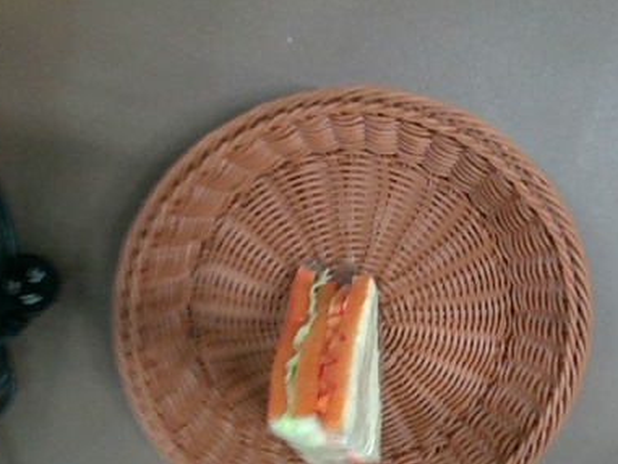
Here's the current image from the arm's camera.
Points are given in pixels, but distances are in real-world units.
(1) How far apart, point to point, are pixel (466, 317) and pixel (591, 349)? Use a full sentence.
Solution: Pixel (466, 317) and pixel (591, 349) are 4.0 inches apart.
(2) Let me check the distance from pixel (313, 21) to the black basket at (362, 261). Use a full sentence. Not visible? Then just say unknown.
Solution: unknown
